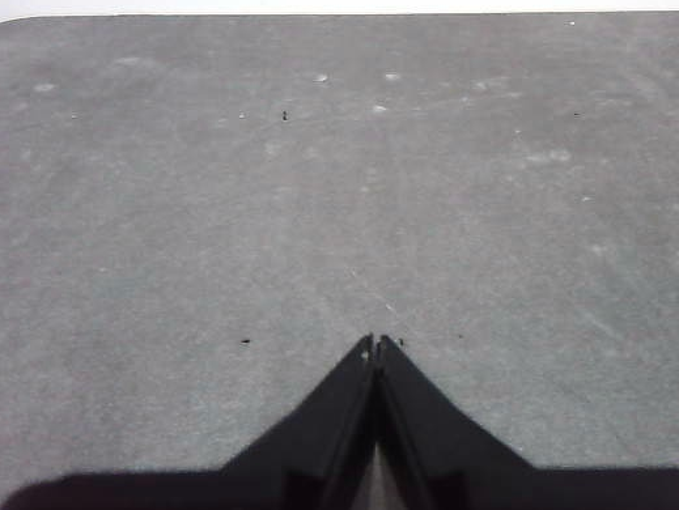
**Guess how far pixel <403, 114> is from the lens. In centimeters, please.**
46.8

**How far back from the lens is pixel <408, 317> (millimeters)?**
287

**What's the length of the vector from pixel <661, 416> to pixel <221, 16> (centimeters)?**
61.6

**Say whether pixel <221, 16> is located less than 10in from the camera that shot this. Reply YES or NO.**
NO

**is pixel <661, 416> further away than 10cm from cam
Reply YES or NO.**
YES

